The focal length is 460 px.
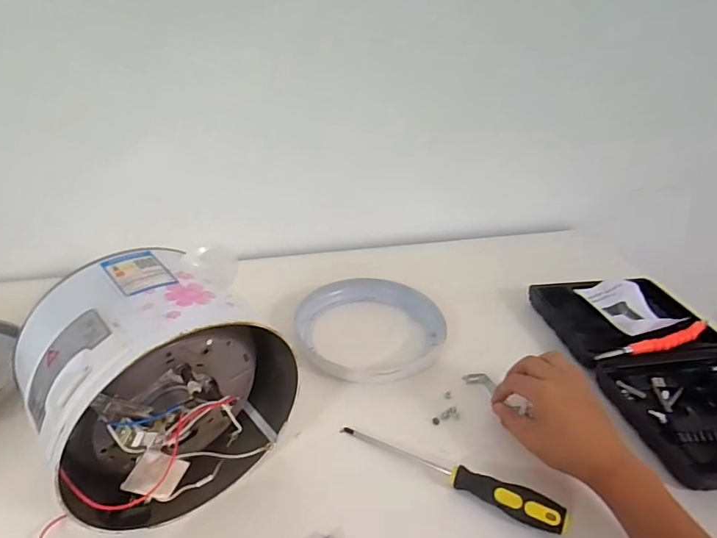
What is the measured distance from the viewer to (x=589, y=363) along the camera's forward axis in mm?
601

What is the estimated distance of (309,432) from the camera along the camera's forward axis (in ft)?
1.665

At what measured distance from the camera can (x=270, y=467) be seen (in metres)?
0.471

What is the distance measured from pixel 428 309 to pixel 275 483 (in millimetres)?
329

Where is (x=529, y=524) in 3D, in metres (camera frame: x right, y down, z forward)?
(0.155, 0.234, 0.432)

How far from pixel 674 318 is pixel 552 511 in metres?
0.369

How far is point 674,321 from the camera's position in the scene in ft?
2.098

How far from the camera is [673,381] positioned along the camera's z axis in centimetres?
56.4

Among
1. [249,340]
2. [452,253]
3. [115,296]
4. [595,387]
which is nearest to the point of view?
[115,296]

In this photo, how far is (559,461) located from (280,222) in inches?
37.36

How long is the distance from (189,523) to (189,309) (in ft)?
0.696

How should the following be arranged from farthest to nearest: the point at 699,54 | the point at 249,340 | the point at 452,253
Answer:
the point at 699,54 > the point at 452,253 > the point at 249,340

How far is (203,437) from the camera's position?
1.482 feet

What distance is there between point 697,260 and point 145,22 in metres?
1.486

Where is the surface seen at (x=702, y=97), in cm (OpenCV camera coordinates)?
(83.0, -41.5, 116.0)

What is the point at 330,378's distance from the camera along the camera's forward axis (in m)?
0.570

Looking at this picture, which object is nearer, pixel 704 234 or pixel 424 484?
pixel 424 484

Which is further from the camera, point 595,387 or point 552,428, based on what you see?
point 595,387

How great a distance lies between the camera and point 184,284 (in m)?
0.392

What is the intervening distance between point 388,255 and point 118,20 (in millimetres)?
818

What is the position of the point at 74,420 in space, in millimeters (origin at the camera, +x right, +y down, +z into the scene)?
(-193, 103, 308)

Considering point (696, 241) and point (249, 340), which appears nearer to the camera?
point (249, 340)

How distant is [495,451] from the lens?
0.485 metres
